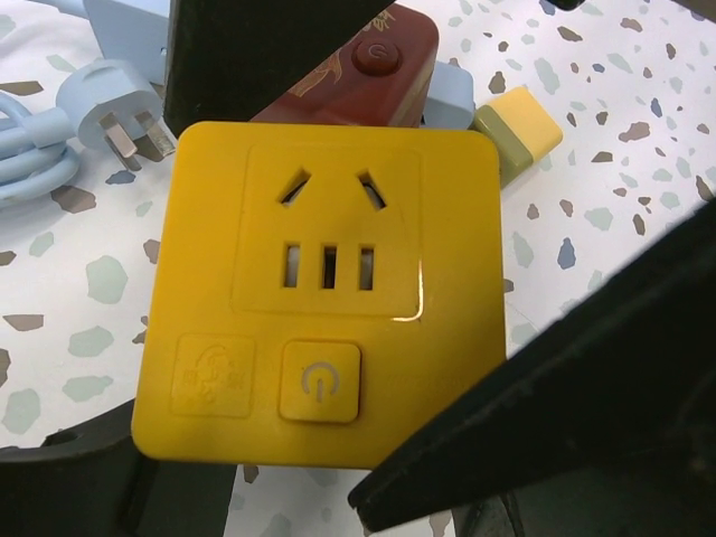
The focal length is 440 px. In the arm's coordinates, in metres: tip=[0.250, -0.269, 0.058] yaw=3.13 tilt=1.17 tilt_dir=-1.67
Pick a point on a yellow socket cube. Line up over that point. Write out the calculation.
Yellow socket cube: pixel (324, 291)
Where the gripper would land: (341, 344)
Gap right in the picture ≈ -0.016 m
Gap up in the picture ≈ -0.004 m
Picture right, in the arm's axes = (cos(yaw), sin(yaw)) = (cos(3.13), sin(3.13)) = (-1.000, 0.012)
Picture up, in the arm's axes = (-sin(yaw), cos(yaw)) = (-0.012, -1.000)
Move = gap right × picture right + gap up × picture up = -0.016 × (-1.000, 0.012) + (-0.004) × (-0.012, -1.000) = (0.016, 0.004) m
New position = tip + move = (0.250, -0.269) + (0.016, 0.004) = (0.266, -0.265) m
Distance to move = √(0.016² + 0.004²) = 0.016 m
Already lined up (within 0.02 m)? 0.016 < 0.02, so yes
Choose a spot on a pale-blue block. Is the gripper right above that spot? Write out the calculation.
Pale-blue block: pixel (450, 95)
Where the gripper would land: (341, 344)
Gap right in the picture ≈ 0.048 m
Gap up in the picture ≈ 0.114 m
Picture right, in the arm's axes = (cos(yaw), sin(yaw)) = (cos(3.13), sin(3.13)) = (-1.000, 0.012)
Picture up, in the arm's axes = (-sin(yaw), cos(yaw)) = (-0.012, -1.000)
Move = gap right × picture right + gap up × picture up = 0.048 × (-1.000, 0.012) + 0.114 × (-0.012, -1.000) = (-0.049, -0.113) m
New position = tip + move = (0.250, -0.269) + (-0.049, -0.113) = (0.201, -0.382) m
Distance to move = √((-0.049)² + (-0.113)²) = 0.123 m
Lined up (within 0.02 m)? 0.123 ≥ 0.02, so no
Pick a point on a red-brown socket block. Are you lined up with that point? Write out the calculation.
Red-brown socket block: pixel (364, 62)
Where the gripper would land: (341, 344)
Gap right in the picture ≈ -0.003 m
Gap up in the picture ≈ 0.076 m
Picture right, in the arm's axes = (cos(yaw), sin(yaw)) = (cos(3.13), sin(3.13)) = (-1.000, 0.012)
Picture up, in the arm's axes = (-sin(yaw), cos(yaw)) = (-0.012, -1.000)
Move = gap right × picture right + gap up × picture up = -0.003 × (-1.000, 0.012) + 0.076 × (-0.012, -1.000) = (0.002, -0.076) m
New position = tip + move = (0.250, -0.269) + (0.002, -0.076) = (0.252, -0.345) m
Distance to move = √(0.002² + (-0.076)²) = 0.076 m
Lined up (within 0.02 m)? 0.076 ≥ 0.02, so no
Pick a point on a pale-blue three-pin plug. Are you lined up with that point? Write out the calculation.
Pale-blue three-pin plug: pixel (112, 106)
Where the gripper would land: (341, 344)
Gap right in the picture ≈ -0.089 m
Gap up in the picture ≈ 0.089 m
Picture right, in the arm's axes = (cos(yaw), sin(yaw)) = (cos(3.13), sin(3.13)) = (-1.000, 0.012)
Picture up, in the arm's axes = (-sin(yaw), cos(yaw)) = (-0.012, -1.000)
Move = gap right × picture right + gap up × picture up = -0.089 × (-1.000, 0.012) + 0.089 × (-0.012, -1.000) = (0.088, -0.090) m
New position = tip + move = (0.250, -0.269) + (0.088, -0.090) = (0.338, -0.359) m
Distance to move = √(0.088² + (-0.090)²) = 0.126 m
Lined up (within 0.02 m)? 0.126 ≥ 0.02, so no
